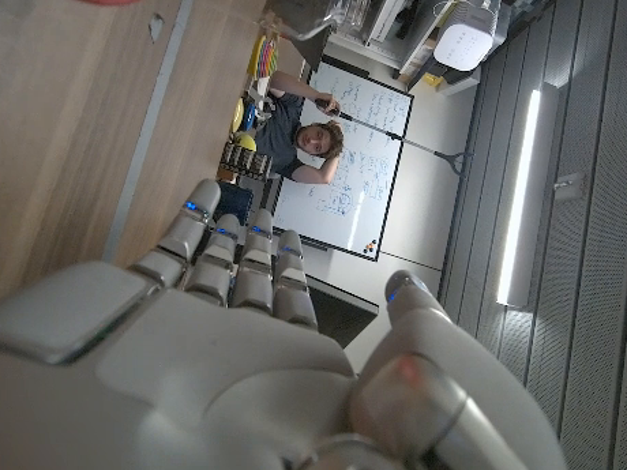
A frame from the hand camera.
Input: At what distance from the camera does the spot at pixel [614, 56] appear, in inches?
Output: Depth: 60.9 inches.
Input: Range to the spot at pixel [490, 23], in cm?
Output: Depth: 175.9 centimeters.
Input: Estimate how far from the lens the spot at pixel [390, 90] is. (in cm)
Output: 217.5 centimeters or so.
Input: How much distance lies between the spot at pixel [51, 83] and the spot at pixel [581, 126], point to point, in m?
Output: 2.189 meters or so.
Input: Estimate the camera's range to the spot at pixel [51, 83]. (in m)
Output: The camera is 0.136 meters from the spot at pixel [51, 83].
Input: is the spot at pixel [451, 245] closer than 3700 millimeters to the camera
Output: yes
